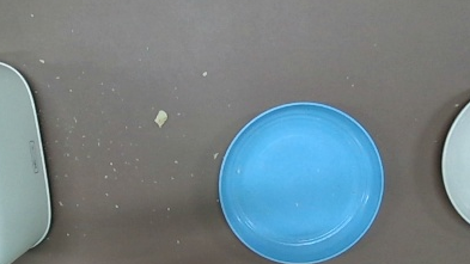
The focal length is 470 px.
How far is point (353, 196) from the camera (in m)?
0.572
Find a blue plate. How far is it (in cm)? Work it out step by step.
Pixel: (300, 171)
Endpoints: (219, 183), (383, 183)
Apparent span = 383 − 219 = 164 px
Actual span ≈ 19.7 cm
Distance = focal length × actual span / apparent span = 470 × 19.7 / 164 = 56.5 cm
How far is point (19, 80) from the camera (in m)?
0.534
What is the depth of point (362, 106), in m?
0.566
